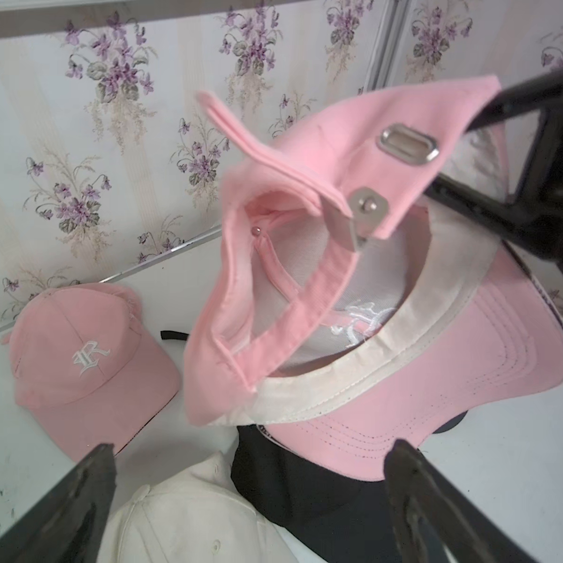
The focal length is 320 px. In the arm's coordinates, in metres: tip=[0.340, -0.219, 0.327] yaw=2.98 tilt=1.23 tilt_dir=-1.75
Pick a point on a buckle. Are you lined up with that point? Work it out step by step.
Buckle: at (368, 215)
Going straight down, the gripper lands at: (242, 550)
Gap right in the image ≈ 0.042 m
Gap up in the image ≈ 0.069 m
Image right, in the arm's axes = (cos(yaw), sin(yaw)) = (cos(2.98), sin(2.98)) = (-0.987, 0.161)
Image up, in the arm's axes = (-sin(yaw), cos(yaw)) = (-0.161, -0.987)
Move = gap right × image right + gap up × image up = 0.042 × (-0.987, 0.161) + 0.069 × (-0.161, -0.987) = (-0.053, -0.061) m
New position = tip + move = (0.340, -0.219) + (-0.053, -0.061) = (0.287, -0.280) m
Distance to move = √((-0.053)² + (-0.061)²) = 0.081 m
Lined up (within 0.02 m)? 0.081 ≥ 0.02, so no
